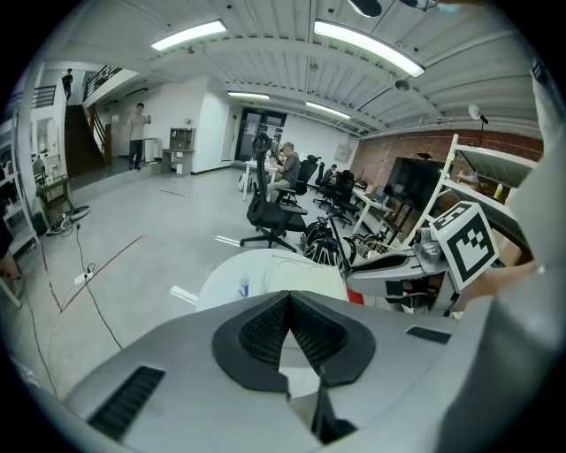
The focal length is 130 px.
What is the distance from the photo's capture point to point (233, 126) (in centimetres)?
405.9

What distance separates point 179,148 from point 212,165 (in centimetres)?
121.5

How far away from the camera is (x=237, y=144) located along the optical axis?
484.9cm

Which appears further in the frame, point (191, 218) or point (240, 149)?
point (240, 149)

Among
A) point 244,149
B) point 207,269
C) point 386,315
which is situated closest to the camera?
point 386,315

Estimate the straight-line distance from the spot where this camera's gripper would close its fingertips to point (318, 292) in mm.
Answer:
282

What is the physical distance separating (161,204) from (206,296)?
2243mm

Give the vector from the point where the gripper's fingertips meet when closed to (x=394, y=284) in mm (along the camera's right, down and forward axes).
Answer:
(117, 13, 10)

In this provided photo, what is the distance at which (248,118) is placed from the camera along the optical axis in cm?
435.1

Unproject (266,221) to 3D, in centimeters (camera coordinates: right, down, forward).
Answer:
(-15.9, -3.9, 114.8)

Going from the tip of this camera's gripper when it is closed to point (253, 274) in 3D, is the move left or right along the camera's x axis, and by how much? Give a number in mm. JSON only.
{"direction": "left", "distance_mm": 114}

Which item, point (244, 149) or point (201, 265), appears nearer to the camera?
point (201, 265)

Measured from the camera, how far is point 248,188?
2.99 metres

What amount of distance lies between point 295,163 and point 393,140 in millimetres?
2842

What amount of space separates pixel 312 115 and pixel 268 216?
15.647 feet

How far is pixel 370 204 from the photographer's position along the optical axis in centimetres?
216.9

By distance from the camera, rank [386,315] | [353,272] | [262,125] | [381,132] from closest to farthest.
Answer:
[386,315]
[353,272]
[381,132]
[262,125]

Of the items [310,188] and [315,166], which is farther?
[310,188]

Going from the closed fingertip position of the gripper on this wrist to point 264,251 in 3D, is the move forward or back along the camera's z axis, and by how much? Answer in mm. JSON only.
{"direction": "forward", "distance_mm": 430}

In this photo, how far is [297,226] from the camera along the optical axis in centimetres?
121.7

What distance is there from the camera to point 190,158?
2921 millimetres

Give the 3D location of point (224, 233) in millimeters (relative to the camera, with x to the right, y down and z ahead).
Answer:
(-757, 87, 1581)

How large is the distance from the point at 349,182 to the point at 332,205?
78.2cm

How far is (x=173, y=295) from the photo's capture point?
778mm

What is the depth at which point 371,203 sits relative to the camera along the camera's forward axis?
2138mm

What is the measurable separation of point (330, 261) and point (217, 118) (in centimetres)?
470.0

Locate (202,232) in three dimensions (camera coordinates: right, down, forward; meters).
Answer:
(-1.006, 0.074, 1.473)
